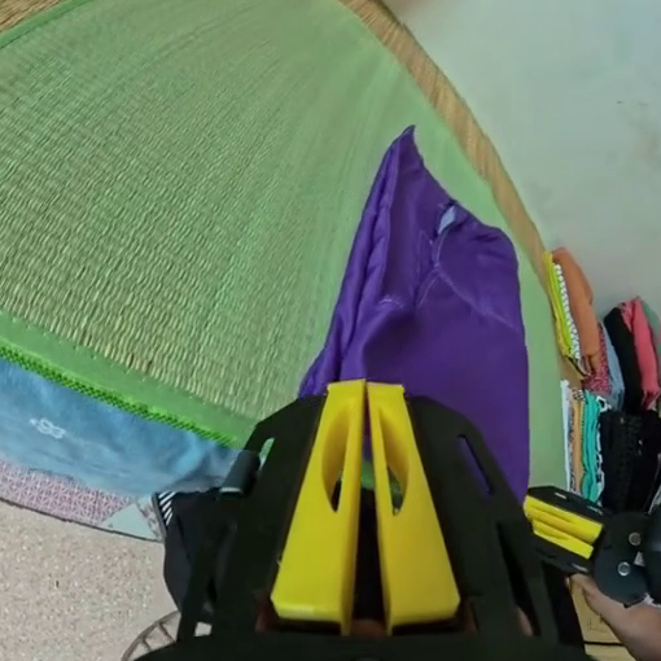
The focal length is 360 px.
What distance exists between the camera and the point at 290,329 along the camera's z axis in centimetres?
24.1

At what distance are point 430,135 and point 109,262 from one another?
0.57 meters

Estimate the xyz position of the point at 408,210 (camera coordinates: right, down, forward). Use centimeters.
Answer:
(8.3, -13.3, 38.7)

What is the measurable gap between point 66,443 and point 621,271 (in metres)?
1.59

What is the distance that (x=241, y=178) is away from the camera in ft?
0.82

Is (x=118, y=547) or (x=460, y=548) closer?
(x=460, y=548)

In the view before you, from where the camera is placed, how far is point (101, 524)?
501 mm

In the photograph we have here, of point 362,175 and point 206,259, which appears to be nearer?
point 206,259

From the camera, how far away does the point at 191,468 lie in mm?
204

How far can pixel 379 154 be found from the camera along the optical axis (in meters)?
0.42

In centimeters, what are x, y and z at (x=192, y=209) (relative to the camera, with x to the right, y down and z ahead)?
(-8.4, -7.6, 21.3)

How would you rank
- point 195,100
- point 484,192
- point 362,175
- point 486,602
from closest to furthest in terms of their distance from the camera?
point 486,602, point 195,100, point 362,175, point 484,192

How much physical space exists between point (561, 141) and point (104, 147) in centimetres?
105.6

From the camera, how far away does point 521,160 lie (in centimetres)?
89.8

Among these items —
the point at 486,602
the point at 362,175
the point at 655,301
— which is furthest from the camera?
the point at 655,301

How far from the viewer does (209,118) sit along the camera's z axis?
0.797ft

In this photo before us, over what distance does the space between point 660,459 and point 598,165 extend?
93.1cm

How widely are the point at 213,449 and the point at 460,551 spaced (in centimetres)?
15.9

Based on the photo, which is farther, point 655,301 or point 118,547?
point 655,301

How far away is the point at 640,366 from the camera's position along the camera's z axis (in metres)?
1.03

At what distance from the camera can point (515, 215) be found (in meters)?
0.89

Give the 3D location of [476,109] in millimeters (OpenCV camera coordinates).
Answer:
(352, -583, 811)

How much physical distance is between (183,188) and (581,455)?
96.6 centimetres
